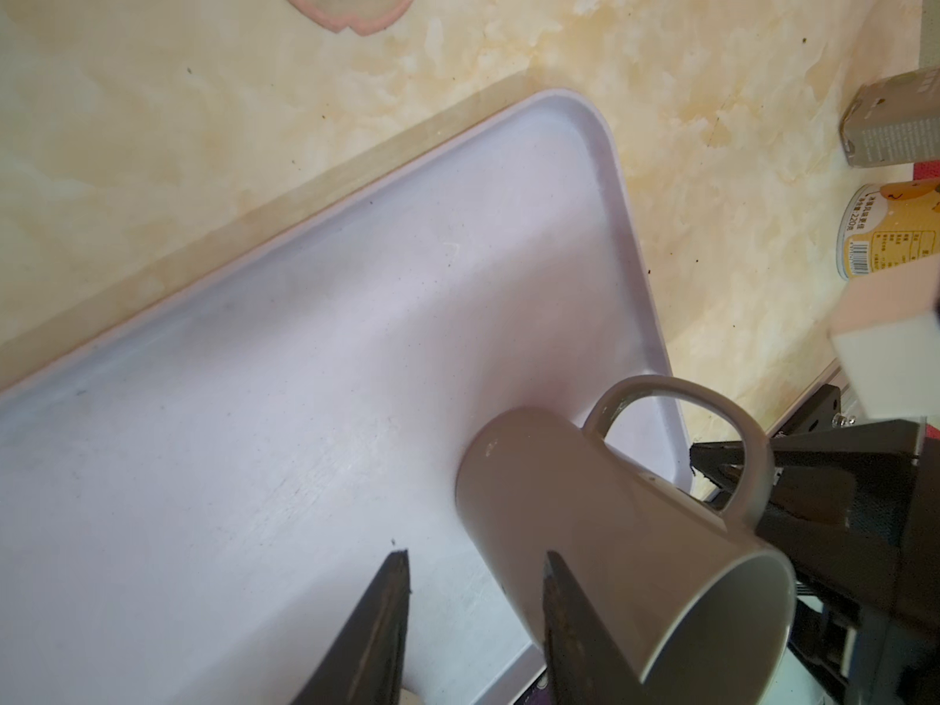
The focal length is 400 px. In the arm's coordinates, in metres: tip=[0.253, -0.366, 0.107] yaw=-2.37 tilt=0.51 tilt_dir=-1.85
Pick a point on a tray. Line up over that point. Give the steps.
Tray: at (167, 507)
Where the gripper would land: (378, 425)
Offset right in the picture ≈ -0.079 m
Offset up in the picture ≈ -0.015 m
Picture right, in the arm's axes = (cos(yaw), sin(yaw)) = (cos(-2.37), sin(-2.37)) = (-0.717, -0.697)
Picture up, in the arm's axes = (-sin(yaw), cos(yaw)) = (0.697, -0.717)
Move = offset right × picture right + offset up × picture up = -0.079 × (-0.717, -0.697) + (-0.015) × (0.697, -0.717) = (0.046, 0.066) m
New position = tip + move = (0.253, -0.366) + (0.046, 0.066) = (0.299, -0.300) m
Length of the move = √(0.046² + 0.066²) = 0.080 m
Lined up before the move (within 0.02 m)? 0.080 ≥ 0.02, so no
